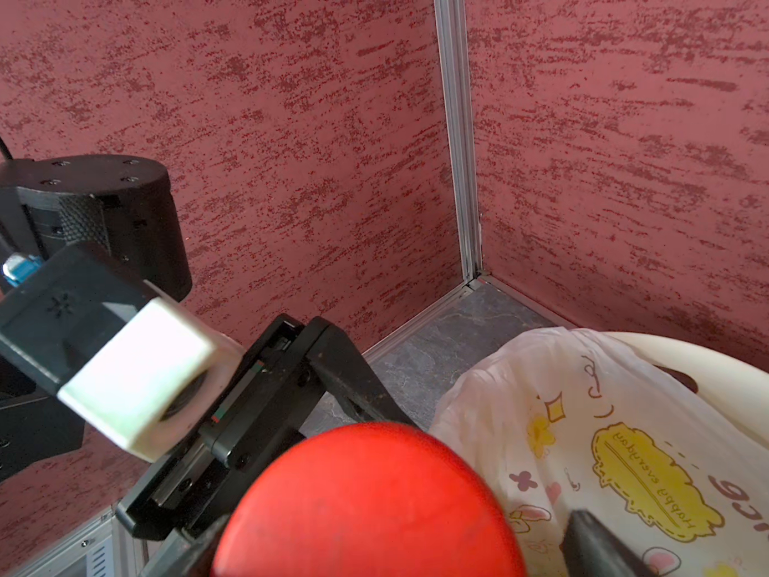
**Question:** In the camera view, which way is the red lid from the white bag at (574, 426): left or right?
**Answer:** left

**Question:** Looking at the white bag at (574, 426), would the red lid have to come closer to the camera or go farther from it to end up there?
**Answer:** farther

